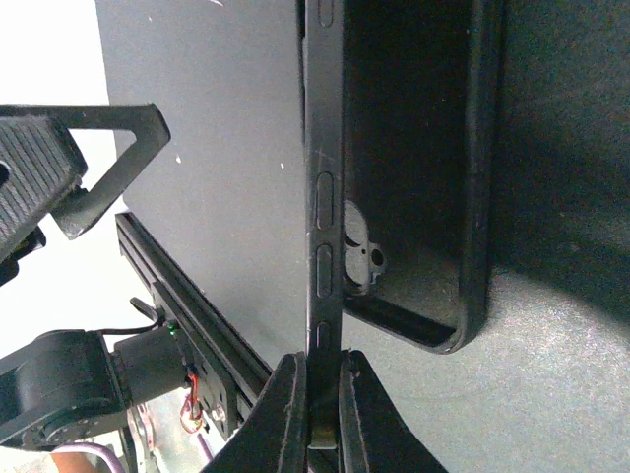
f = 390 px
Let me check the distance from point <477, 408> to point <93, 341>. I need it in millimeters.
About 325 millimeters
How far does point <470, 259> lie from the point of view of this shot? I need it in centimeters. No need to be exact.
About 12 centimeters
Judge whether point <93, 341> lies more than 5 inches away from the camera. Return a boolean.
True
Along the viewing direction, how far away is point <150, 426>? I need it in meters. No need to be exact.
About 0.73 meters
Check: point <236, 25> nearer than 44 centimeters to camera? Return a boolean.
True
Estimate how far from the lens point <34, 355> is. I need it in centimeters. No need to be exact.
About 31 centimeters
